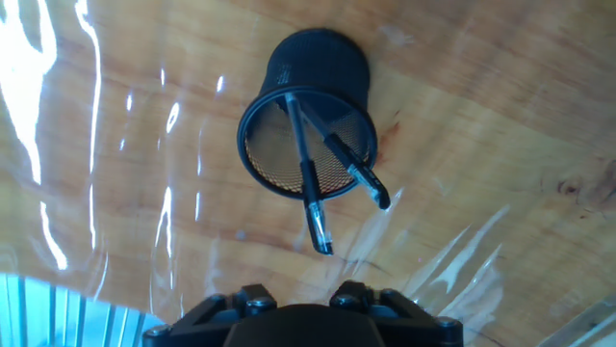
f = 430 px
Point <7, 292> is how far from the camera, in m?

The camera is 0.578 metres from point <7, 292>.

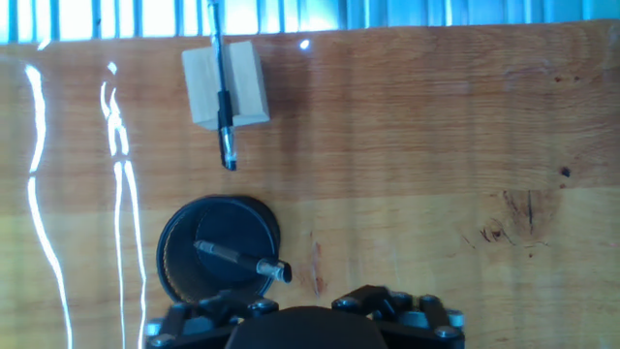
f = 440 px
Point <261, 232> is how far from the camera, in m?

The camera is 0.409 metres from point <261, 232>.

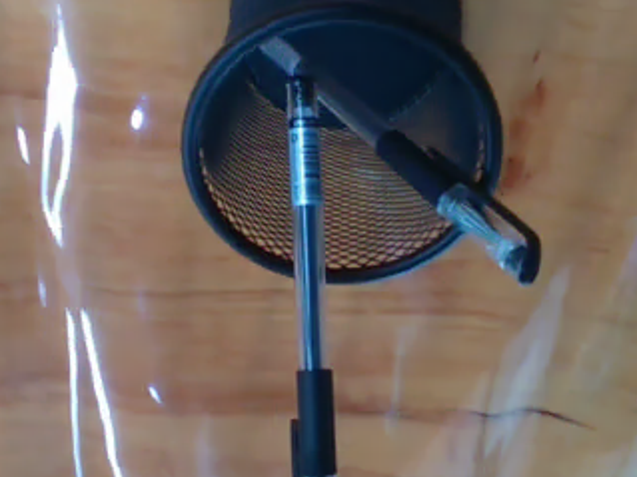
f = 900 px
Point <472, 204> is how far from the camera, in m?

The camera is 0.253 metres from point <472, 204>.

